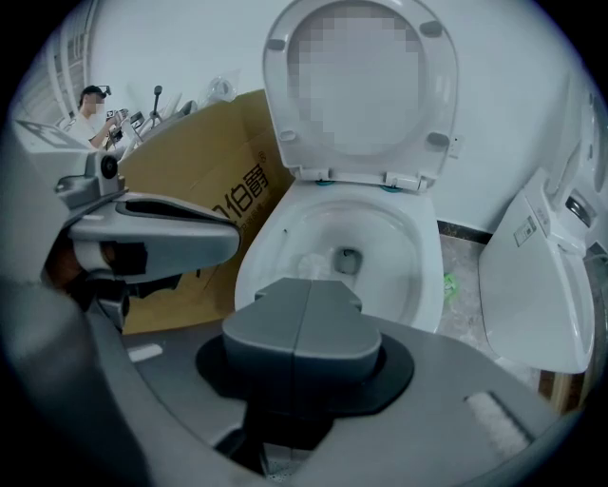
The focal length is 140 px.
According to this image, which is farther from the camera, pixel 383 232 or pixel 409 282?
pixel 383 232

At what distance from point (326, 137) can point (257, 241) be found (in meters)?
0.268

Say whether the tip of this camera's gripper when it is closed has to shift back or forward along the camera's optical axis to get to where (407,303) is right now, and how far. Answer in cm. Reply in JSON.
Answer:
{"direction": "forward", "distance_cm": 10.4}

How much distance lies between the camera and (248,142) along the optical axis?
0.330 meters

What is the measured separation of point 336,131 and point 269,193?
0.932 feet

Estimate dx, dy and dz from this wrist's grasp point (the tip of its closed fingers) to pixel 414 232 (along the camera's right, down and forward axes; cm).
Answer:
(21.5, -6.8, 13.2)

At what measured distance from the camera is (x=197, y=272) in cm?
27.8

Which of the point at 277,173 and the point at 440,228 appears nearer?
the point at 277,173

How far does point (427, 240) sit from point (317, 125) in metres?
0.315

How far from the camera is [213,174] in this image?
0.895 ft

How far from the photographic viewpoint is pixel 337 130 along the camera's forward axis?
9.83 inches

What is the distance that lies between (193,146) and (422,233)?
0.475 metres

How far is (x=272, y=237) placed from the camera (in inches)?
12.06

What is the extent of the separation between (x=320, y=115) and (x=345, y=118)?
5.1 cm

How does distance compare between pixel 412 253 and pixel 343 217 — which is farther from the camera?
pixel 343 217

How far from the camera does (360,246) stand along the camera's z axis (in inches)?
16.27

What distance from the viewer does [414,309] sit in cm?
17.0

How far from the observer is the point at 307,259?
395 mm

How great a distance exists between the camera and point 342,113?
221 millimetres

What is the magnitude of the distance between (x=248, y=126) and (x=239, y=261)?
1.246 feet

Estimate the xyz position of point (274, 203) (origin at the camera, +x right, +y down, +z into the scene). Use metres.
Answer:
(-0.115, -0.130, 0.483)

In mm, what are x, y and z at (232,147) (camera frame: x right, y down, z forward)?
(-186, -229, 295)

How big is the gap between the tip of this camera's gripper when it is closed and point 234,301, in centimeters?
37.9

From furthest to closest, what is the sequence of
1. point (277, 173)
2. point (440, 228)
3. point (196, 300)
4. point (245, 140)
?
point (440, 228) → point (277, 173) → point (245, 140) → point (196, 300)

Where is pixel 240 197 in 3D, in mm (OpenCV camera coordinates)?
(-180, -116, 359)

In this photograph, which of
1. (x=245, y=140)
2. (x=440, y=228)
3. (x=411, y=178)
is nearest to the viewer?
(x=411, y=178)

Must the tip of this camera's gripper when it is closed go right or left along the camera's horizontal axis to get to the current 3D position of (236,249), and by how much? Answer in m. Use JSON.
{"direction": "left", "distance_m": 0.044}
